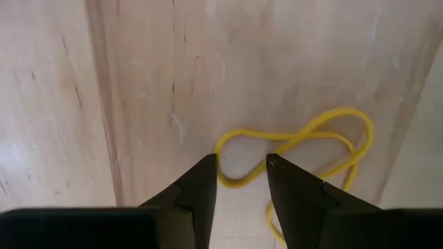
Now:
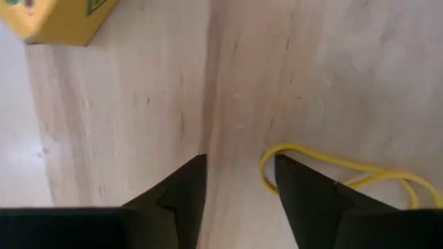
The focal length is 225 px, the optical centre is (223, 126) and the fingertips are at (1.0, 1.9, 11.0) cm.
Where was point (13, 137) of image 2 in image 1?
out of view
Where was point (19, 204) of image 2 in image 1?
out of view
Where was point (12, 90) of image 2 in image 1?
out of view
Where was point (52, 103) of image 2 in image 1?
out of view
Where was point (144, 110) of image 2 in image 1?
[30, 88]
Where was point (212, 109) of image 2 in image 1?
[108, 80]
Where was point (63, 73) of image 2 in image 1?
out of view
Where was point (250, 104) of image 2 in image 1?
[147, 69]
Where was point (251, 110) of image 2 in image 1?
[150, 76]
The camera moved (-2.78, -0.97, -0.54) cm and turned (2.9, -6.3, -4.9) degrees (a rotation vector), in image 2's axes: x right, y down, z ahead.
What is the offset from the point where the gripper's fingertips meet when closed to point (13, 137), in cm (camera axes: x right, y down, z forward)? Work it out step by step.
Same point in image 1: out of view, so can't triangulate
Depth ≈ 11.7 cm
Right of the camera ≈ -11.1 cm
Down from the camera ≈ 0.6 cm
Offset = (right, down, depth) - fingertips = (-11.1, 0.6, 11.7) - (1.0, 1.9, 11.0) = (-12.1, -1.3, 0.7) cm
Between the fingers? no
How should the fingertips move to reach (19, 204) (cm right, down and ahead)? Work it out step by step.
Same point in image 1: out of view, so can't triangulate
Depth ≈ 13.4 cm
Right of the camera ≈ -12.3 cm
Down from the camera ≈ 4.7 cm
Offset = (right, down, depth) - fingertips = (-12.3, 4.7, 13.4) - (1.0, 1.9, 11.0) = (-13.3, 2.8, 2.4) cm
Between the fingers? no
